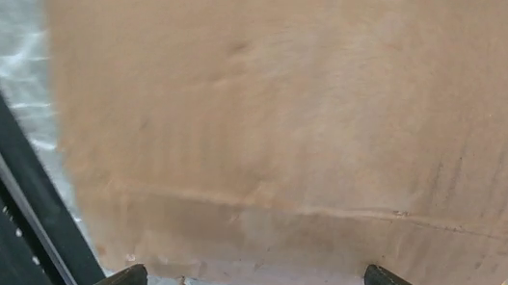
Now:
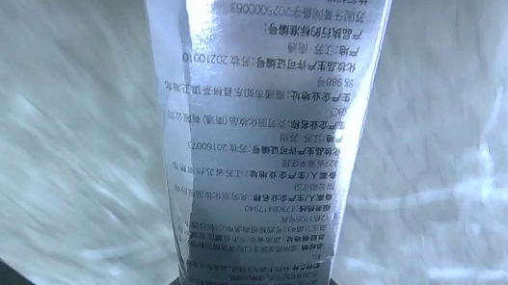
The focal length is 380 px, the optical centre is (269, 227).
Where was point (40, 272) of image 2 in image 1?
out of view
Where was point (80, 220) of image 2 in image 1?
out of view
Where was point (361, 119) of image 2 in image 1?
out of view
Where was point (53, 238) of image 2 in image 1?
out of view
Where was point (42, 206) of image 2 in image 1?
out of view
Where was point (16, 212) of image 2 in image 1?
out of view
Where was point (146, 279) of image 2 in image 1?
out of view
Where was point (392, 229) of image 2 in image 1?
out of view
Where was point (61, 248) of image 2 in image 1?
out of view
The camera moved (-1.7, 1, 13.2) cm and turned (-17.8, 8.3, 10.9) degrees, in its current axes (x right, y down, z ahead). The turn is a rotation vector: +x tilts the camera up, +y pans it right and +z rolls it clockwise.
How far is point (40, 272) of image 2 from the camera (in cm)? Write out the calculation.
In image 1: out of view, so can't triangulate
Estimated depth ≈ 14.2 cm
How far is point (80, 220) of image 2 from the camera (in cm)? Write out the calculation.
In image 1: out of view, so can't triangulate
Estimated depth ≈ 13.2 cm
